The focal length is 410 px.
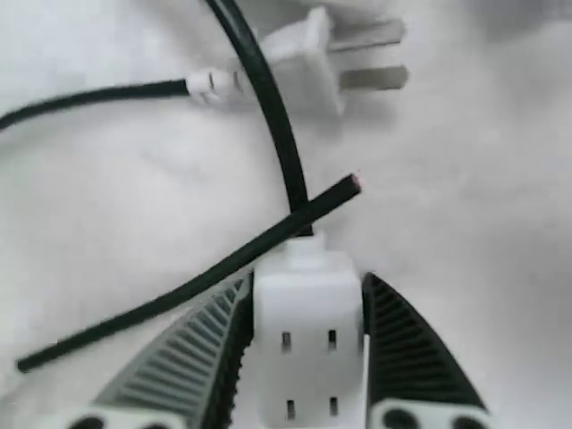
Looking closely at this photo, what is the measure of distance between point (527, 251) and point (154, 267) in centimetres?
11.6

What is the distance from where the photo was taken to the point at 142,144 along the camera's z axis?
120mm

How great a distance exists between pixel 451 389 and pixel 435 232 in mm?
50

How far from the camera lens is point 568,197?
11.4cm

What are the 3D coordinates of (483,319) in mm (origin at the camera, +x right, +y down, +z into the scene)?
(67, 35, 131)

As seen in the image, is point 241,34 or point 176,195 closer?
point 241,34

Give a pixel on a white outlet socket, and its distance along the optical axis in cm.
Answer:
(308, 354), 11.3 cm

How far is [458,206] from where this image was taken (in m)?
0.118

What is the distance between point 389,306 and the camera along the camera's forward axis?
0.111m

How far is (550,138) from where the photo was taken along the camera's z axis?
0.109 m

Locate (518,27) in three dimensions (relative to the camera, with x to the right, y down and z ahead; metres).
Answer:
(0.060, -0.045, 0.101)

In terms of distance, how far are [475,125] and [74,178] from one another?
117mm

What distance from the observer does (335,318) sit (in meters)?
0.110

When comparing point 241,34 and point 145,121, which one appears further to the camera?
point 145,121

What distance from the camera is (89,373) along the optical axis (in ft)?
0.497

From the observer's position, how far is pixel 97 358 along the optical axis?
0.489 feet

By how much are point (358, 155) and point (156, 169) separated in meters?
0.060

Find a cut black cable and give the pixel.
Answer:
[268,237]
